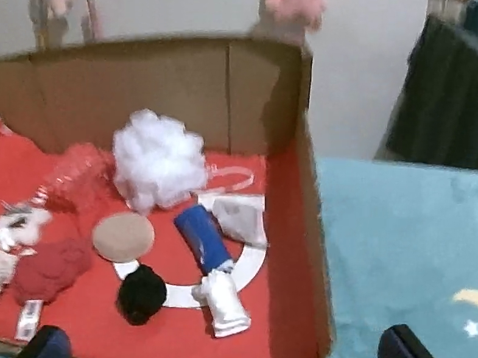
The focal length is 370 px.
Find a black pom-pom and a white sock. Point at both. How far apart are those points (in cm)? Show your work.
Black pom-pom: pixel (142, 294), depth ≈ 25.8 cm
White sock: pixel (226, 305), depth ≈ 25.6 cm
Offset across the image ≈ 6.0 cm
Depth offset = 25.8 - 25.6 = 0.2 cm
Total distance = √(offset across the image² + depth offset²) = √(6.0² + 0.2²) = 6.0 cm
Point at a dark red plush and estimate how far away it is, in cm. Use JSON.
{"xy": [52, 271], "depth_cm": 26.6}
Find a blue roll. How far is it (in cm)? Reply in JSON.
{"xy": [201, 241], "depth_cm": 30.7}
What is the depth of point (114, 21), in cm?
105.2
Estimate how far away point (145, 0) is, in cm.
100.1
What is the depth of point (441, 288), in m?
0.29
